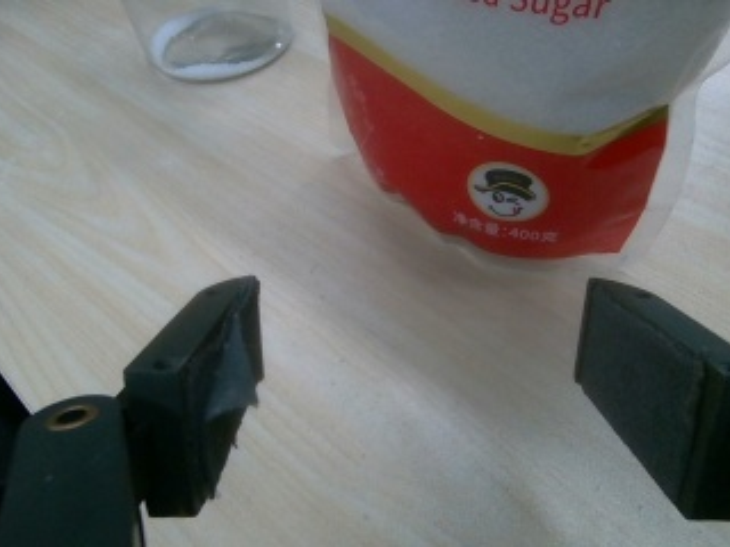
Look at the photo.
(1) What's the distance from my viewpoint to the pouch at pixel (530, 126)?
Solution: 114 millimeters
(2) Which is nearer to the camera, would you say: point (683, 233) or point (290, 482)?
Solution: Point (290, 482)
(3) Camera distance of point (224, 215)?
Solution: 195 millimeters
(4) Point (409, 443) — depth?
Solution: 137 millimeters
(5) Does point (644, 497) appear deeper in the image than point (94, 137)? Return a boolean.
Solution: False
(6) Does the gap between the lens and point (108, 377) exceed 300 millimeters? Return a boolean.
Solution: False
